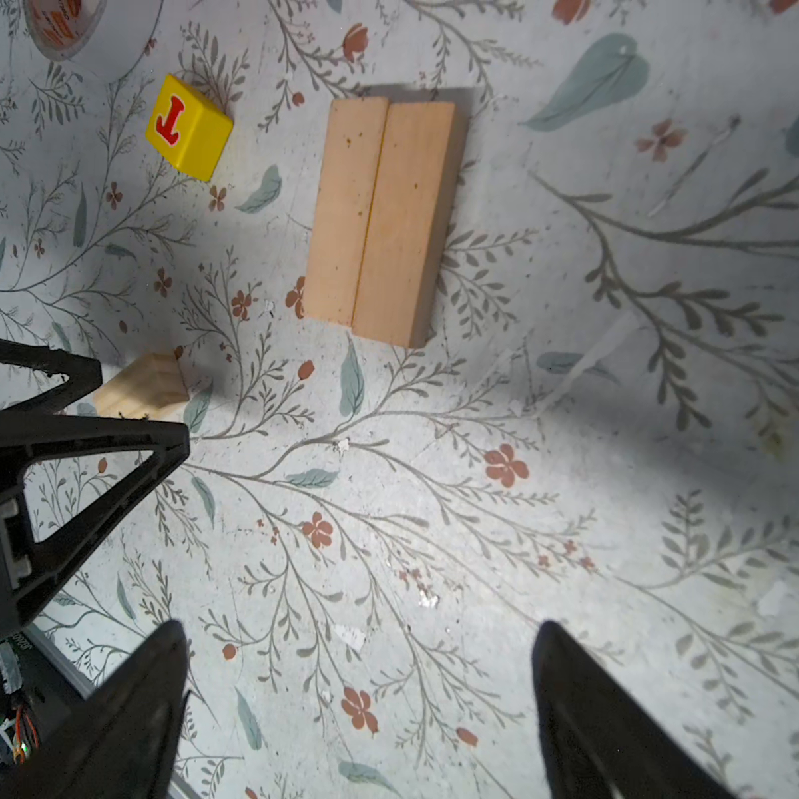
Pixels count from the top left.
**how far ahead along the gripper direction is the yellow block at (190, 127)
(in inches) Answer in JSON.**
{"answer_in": 6.3}

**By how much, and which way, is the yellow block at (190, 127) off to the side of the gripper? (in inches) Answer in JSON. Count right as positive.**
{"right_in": -2.8}

